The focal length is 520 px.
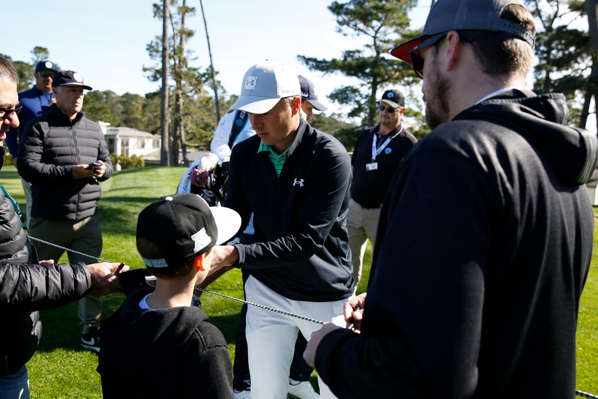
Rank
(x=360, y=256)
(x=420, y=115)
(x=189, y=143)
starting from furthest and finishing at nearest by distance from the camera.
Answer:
(x=189, y=143)
(x=420, y=115)
(x=360, y=256)

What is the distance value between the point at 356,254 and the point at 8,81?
16.5ft

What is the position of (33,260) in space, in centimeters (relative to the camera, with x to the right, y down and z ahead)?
(-132, 30, 258)

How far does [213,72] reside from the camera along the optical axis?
121 ft

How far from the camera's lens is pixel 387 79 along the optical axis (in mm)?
27454

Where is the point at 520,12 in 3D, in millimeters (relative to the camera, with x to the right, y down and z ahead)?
(623, -527, 1445)

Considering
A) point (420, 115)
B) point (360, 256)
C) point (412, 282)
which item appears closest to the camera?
point (412, 282)

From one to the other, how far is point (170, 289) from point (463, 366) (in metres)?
1.27

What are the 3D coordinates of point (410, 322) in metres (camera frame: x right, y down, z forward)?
(0.25, 0.27, 1.13)

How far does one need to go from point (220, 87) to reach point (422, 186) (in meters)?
45.8

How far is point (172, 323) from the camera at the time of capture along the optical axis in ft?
6.19

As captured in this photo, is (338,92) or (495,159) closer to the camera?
(495,159)

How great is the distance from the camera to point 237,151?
330 cm

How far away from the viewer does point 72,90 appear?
4928 mm

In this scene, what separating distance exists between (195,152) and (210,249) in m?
60.9

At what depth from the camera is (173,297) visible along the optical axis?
2042 mm

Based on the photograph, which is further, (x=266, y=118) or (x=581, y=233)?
(x=266, y=118)

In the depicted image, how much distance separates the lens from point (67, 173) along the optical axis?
4.83 metres

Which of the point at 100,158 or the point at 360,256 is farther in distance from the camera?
the point at 360,256

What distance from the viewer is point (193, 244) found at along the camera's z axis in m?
2.04

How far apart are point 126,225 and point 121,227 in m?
0.17

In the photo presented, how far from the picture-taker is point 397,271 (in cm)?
117

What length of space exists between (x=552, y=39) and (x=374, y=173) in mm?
26639
